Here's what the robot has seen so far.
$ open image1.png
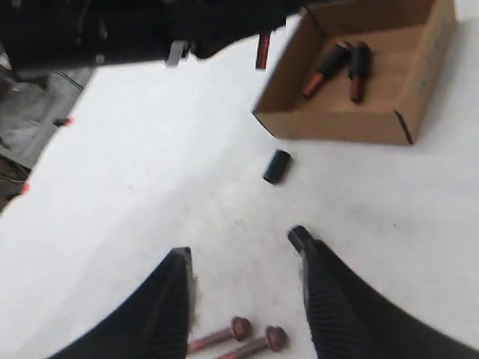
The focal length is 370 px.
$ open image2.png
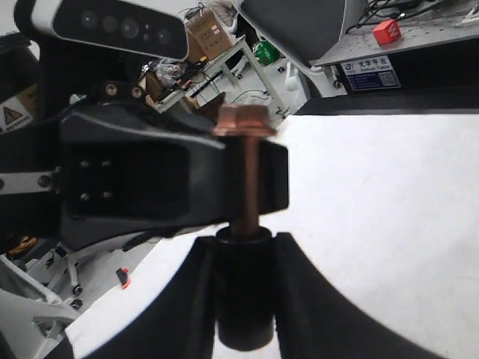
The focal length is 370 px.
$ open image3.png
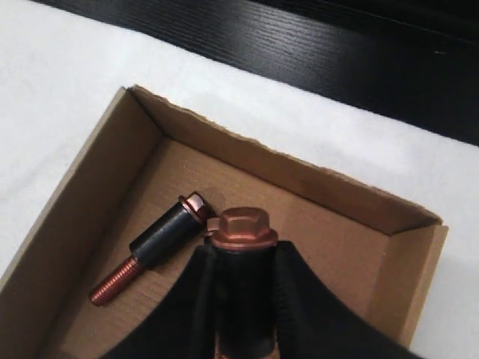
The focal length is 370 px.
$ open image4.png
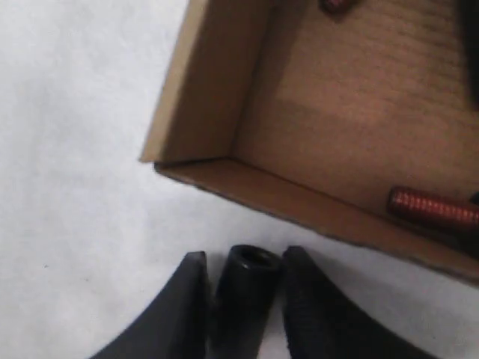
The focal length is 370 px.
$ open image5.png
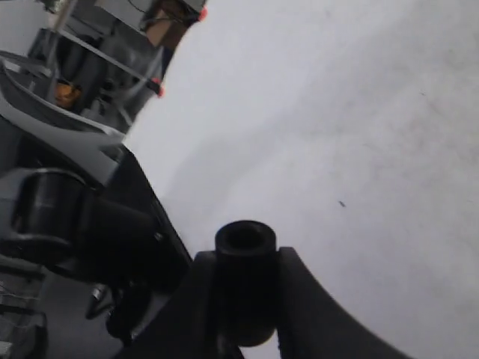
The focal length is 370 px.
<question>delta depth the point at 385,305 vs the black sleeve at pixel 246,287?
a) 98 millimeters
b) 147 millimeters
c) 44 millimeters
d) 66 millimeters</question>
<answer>b</answer>
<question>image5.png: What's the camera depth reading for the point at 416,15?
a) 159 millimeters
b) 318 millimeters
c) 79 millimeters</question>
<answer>b</answer>
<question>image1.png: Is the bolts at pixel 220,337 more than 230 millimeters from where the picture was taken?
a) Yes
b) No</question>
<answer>a</answer>
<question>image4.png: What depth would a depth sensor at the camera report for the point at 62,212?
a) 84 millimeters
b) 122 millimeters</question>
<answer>b</answer>
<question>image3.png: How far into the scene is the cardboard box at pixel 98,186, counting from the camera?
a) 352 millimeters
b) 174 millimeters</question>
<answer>b</answer>
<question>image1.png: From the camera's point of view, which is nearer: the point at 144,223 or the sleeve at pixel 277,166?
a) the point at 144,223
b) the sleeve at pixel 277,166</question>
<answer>b</answer>
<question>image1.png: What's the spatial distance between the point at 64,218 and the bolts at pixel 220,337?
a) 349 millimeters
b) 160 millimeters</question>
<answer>a</answer>
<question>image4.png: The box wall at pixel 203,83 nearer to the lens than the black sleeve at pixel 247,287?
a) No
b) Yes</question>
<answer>b</answer>
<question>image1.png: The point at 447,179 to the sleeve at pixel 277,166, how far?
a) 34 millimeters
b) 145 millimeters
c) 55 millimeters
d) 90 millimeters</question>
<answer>b</answer>
